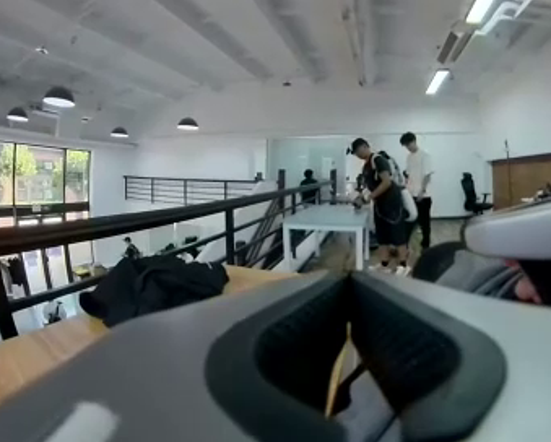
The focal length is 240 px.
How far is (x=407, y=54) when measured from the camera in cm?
332.4

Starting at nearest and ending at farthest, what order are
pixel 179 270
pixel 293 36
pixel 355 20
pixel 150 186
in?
pixel 179 270, pixel 355 20, pixel 293 36, pixel 150 186

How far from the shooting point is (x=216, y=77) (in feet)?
19.25

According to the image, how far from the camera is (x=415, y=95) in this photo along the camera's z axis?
437.0 cm

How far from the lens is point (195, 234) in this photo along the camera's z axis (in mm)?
8993

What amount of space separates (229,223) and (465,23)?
3132 mm

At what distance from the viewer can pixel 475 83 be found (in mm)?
3498

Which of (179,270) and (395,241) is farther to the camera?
(395,241)

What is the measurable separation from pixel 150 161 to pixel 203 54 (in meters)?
4.04

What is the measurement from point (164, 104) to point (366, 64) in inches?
236.21

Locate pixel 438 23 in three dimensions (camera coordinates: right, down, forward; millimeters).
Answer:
(2243, -2776, 2211)

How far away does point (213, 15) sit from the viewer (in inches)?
126.41

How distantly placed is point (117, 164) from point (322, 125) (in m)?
6.80

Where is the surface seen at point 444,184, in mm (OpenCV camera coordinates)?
(3640, -631, 4493)

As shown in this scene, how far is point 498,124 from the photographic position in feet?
10.71

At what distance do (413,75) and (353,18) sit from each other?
2665mm

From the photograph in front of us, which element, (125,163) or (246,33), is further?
(125,163)

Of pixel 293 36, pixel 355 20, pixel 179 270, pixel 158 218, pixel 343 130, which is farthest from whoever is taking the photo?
pixel 343 130

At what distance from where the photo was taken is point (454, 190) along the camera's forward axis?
173.81 inches

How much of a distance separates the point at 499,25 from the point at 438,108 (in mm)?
3065

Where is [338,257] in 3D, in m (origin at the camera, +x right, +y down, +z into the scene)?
(0.855, 0.531, 3.416)

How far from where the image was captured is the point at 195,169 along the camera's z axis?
6968 millimetres

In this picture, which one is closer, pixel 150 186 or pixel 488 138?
pixel 488 138
